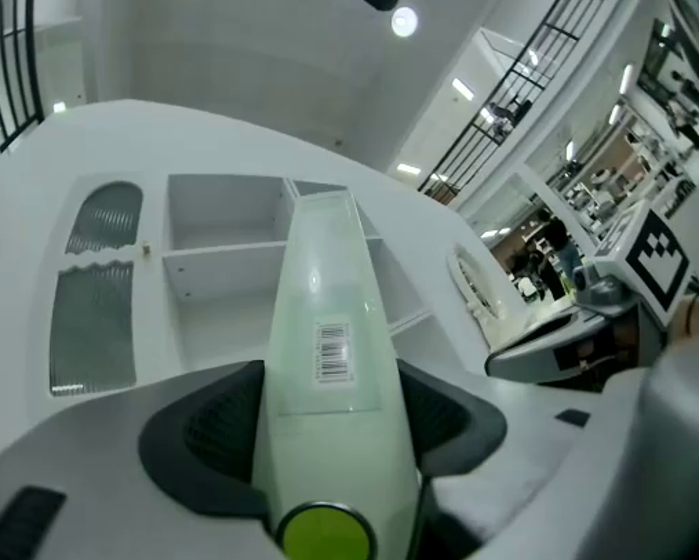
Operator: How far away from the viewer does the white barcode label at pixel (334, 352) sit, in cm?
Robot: Roughly 10.5 cm.
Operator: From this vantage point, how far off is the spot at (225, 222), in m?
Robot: Roughly 0.706 m from the viewpoint.
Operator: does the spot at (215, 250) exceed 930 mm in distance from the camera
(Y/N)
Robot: N
